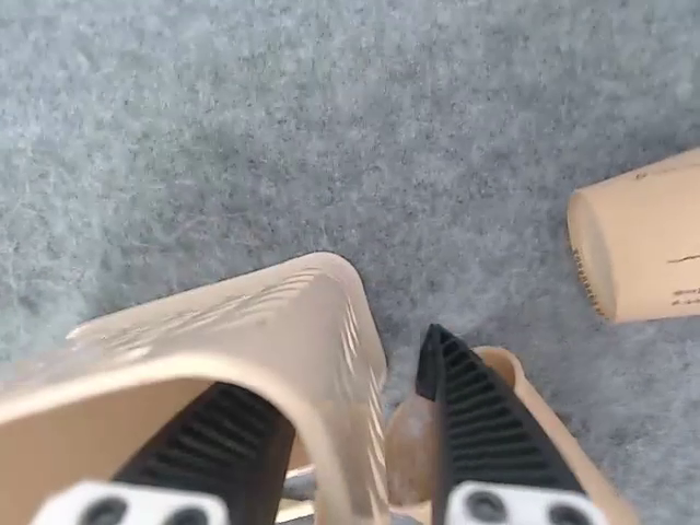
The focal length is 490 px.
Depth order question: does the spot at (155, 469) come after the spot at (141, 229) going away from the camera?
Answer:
no
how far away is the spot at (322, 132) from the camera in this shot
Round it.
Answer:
about 22 cm
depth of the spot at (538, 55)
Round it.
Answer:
about 21 cm
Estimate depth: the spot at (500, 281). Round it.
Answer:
about 22 cm
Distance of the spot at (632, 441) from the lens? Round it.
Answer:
about 22 cm
